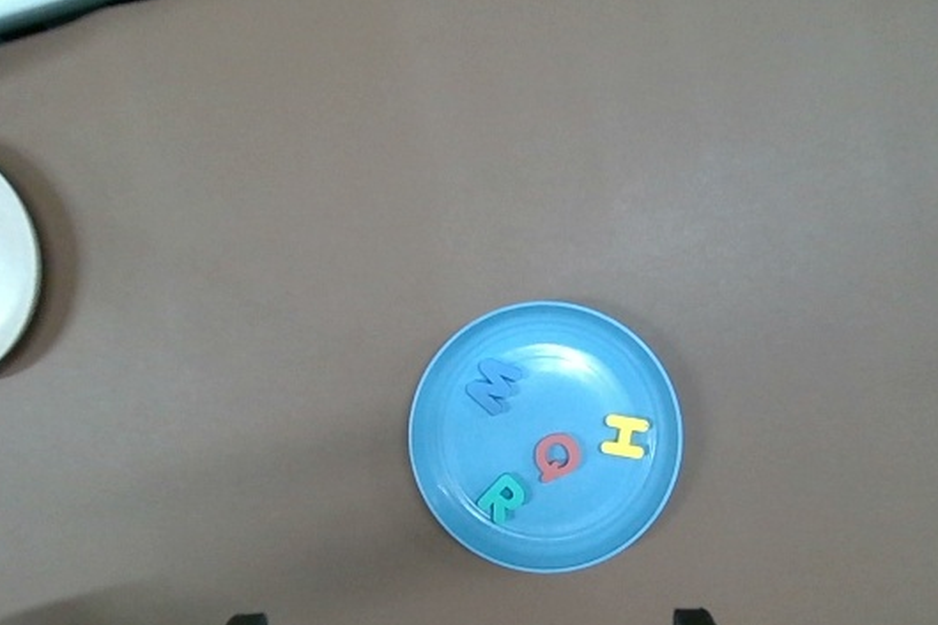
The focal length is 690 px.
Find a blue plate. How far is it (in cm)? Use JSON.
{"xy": [544, 420], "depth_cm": 51.3}
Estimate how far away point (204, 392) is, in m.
0.54
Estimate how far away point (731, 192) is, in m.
0.50
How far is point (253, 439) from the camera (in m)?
0.54
